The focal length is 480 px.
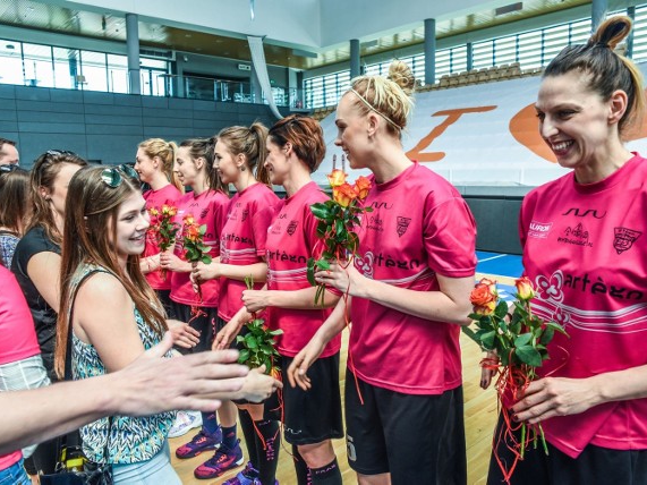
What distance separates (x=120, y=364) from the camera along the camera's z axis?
1.28m

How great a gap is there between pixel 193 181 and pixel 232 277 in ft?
3.56

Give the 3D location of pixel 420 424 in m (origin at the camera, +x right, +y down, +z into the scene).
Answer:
(0.31, 0.58, 1.55)

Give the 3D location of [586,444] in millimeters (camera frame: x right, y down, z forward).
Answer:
(645, 496, 1188)

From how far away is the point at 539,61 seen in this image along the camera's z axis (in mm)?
15494

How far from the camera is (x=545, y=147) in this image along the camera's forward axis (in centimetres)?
1032

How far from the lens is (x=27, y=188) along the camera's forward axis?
89.5 inches

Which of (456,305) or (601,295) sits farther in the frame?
(456,305)

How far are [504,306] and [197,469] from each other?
2099 millimetres

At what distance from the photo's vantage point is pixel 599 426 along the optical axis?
117 cm

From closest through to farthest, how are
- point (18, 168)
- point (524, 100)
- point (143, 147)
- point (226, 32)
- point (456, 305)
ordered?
point (456, 305), point (18, 168), point (143, 147), point (524, 100), point (226, 32)

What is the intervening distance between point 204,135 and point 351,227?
14.3 metres

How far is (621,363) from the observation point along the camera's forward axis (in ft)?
3.78

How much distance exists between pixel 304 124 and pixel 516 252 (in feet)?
22.9

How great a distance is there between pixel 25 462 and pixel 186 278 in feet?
4.15

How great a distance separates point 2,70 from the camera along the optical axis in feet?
38.9

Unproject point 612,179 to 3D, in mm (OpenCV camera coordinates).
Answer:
(714, -156, 1199)

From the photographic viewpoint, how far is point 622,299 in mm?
1120

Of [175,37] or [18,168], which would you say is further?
[175,37]

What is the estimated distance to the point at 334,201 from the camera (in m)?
1.54

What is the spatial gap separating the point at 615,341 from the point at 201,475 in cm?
220

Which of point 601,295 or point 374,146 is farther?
point 374,146

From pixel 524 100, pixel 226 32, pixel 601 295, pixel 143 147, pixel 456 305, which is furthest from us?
pixel 226 32
